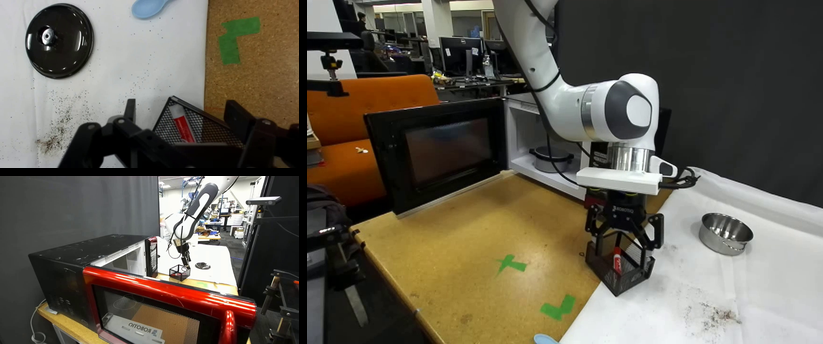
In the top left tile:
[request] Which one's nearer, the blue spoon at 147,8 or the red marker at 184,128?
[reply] Going with the red marker.
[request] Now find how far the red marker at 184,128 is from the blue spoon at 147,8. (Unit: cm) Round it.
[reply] The distance is about 18 cm.
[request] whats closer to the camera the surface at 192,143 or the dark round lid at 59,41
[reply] The surface at 192,143, it seems.
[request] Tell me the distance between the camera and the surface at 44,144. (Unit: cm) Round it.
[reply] The camera is 28 cm from the surface at 44,144.
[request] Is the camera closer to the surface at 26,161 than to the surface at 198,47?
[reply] no
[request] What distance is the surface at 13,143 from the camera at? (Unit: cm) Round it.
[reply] 29 cm.
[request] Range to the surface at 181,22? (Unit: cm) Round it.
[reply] Close to 24 cm.
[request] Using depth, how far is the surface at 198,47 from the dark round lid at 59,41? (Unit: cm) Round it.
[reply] Around 21 cm.
